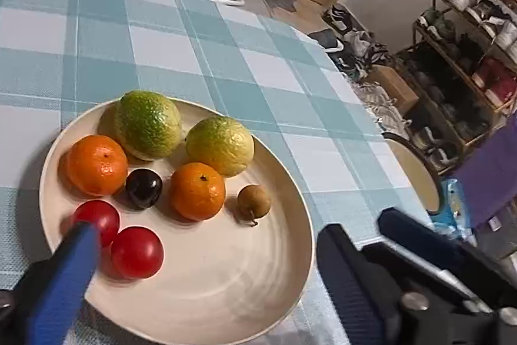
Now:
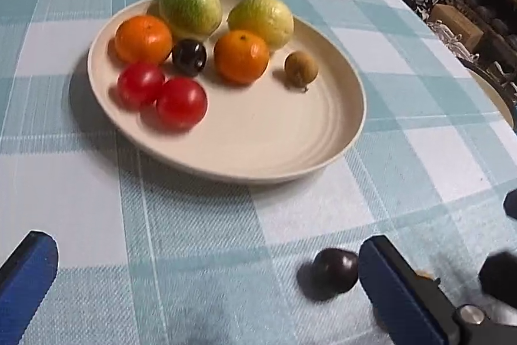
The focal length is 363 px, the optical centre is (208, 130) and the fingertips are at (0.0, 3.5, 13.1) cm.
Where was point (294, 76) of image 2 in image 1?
[246, 212]
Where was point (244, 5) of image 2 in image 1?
[206, 129]
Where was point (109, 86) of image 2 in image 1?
[60, 218]
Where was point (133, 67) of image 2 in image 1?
[86, 202]
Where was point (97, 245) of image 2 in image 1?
out of view
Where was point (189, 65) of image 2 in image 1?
[144, 201]
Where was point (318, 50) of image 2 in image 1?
[272, 179]
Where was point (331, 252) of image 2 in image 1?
out of view
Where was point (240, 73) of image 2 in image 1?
[196, 214]
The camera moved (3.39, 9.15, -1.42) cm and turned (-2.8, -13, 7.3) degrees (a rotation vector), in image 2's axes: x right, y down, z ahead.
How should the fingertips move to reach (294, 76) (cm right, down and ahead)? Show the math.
Same point in image 1: (246, 212)
Lens distortion: small
Without the rotation = (246, 212) rotated by (2.8, 13, -7.3) degrees = (342, 186)
Parallax in y = 186 - 76 = 110 px
Pixels from centre = 186 - 130 = 56 px
Depth = (focal length * move down - pixels from centre * move ahead) / parallax = (363 * 9.15 - 56 * (-1.42)) / 110 = (3321.45 - (-79.52)) / 110 = 3400.97 / 110 = 30.9 cm
Right of the camera ≈ 7.5 cm
Down from the camera ≈ -4.8 cm
From the fingertips = (right, down, depth) - fingertips = (7.5, -4.8, 30.9) - (0.0, 3.5, 13.1) = (7.5, -8.3, 17.8) cm
Between the fingers? no
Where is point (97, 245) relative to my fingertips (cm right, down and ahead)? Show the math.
Same point in image 1: out of view, so can't triangulate
Estimated depth ≈ 19.1 cm
Right of the camera ≈ -6.3 cm
Down from the camera ≈ 6.5 cm
From the fingertips = (right, down, depth) - fingertips = (-6.3, 6.5, 19.1) - (0.0, 3.5, 13.1) = (-6.3, 3.0, 6.0) cm
Between the fingers? no
